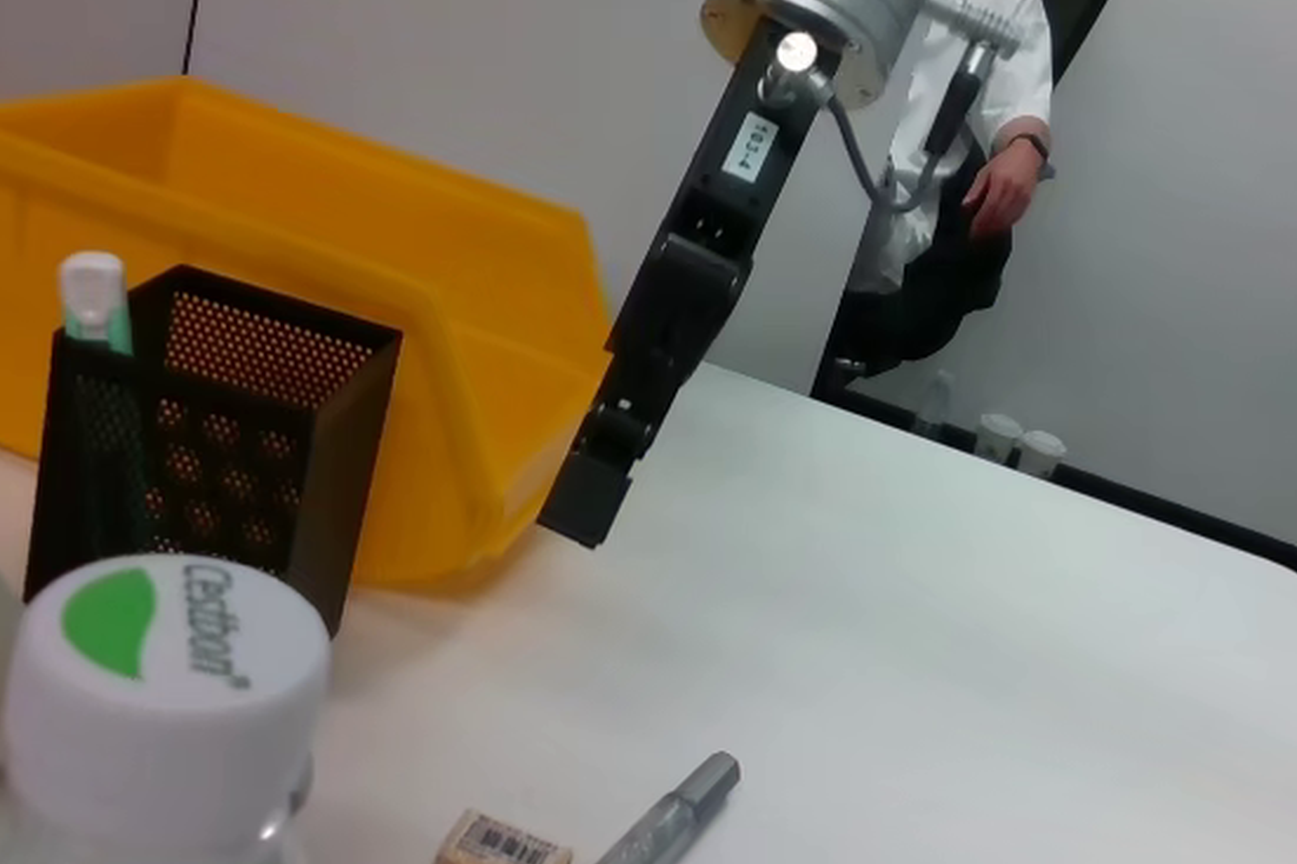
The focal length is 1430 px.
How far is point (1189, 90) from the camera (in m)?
2.56
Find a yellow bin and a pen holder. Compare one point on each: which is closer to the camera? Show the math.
Yellow bin: pixel (476, 472), depth ≈ 46.5 cm
Pen holder: pixel (224, 441), depth ≈ 37.0 cm
Comparison: 37.0 < 46.5
Closer: pen holder
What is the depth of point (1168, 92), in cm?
256.6
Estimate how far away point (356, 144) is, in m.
0.58
